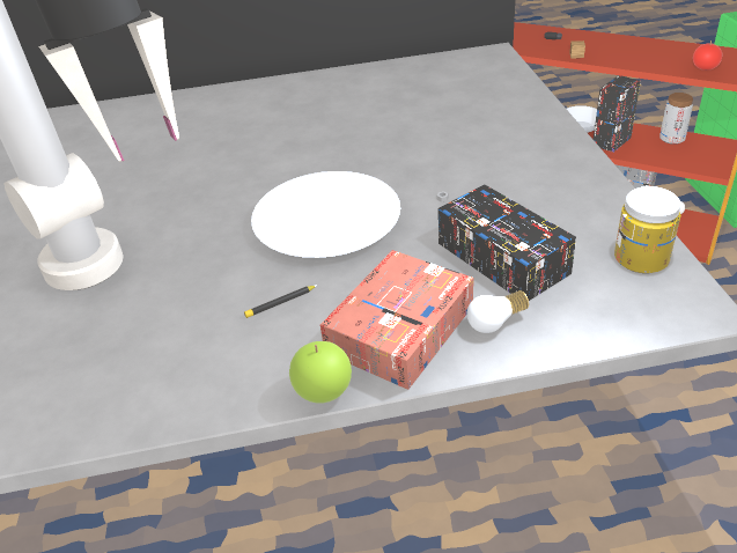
Of the bulb near (494, 310) and the plate near (325, 214), the one with the larger depth is the plate.
The nearer to the camera, of the point at (48, 98) and the box near (399, 317), is the box near (399, 317).
The point at (657, 464) has a depth from the camera of 146 cm.
